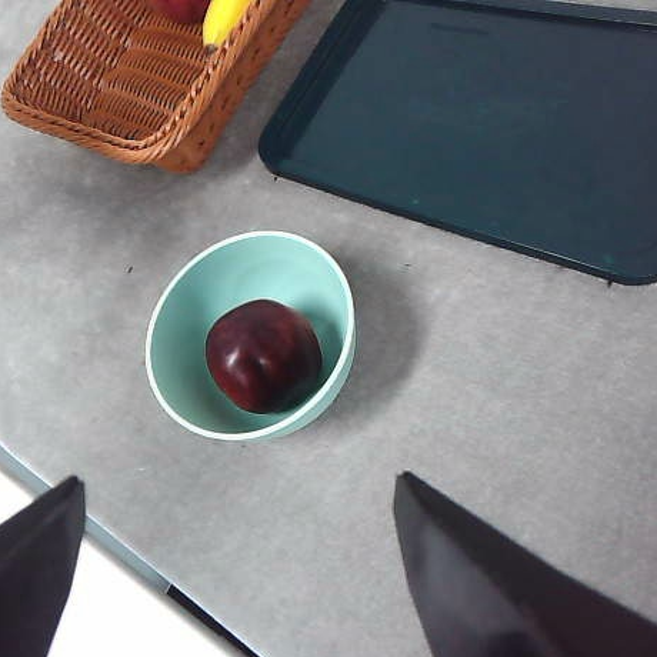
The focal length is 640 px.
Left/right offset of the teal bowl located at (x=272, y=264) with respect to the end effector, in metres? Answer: 0.019 m to the right
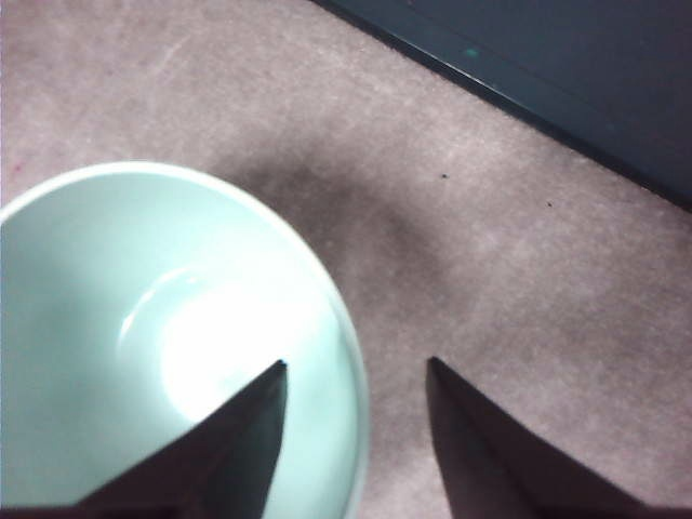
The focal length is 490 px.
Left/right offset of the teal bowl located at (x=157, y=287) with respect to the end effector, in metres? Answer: 0.068 m to the left
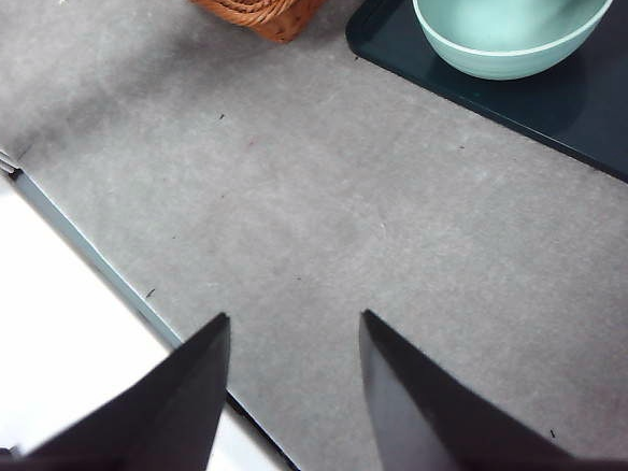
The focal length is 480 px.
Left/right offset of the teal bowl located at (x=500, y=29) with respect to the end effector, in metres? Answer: 0.152 m to the right
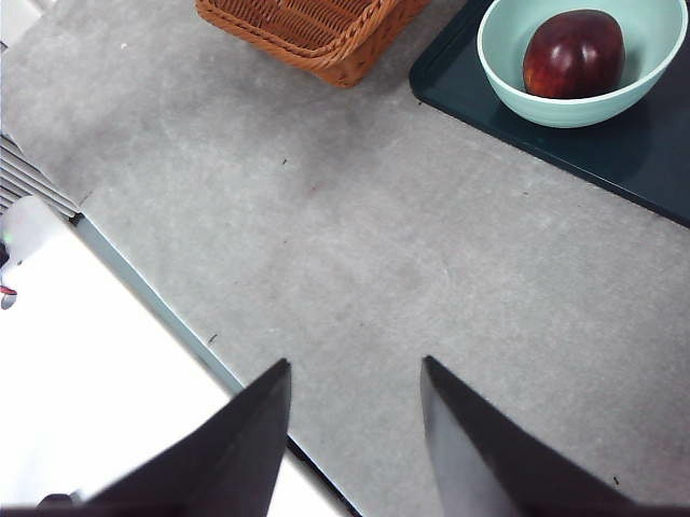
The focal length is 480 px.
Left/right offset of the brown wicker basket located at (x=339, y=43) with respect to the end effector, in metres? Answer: 0.011 m to the left
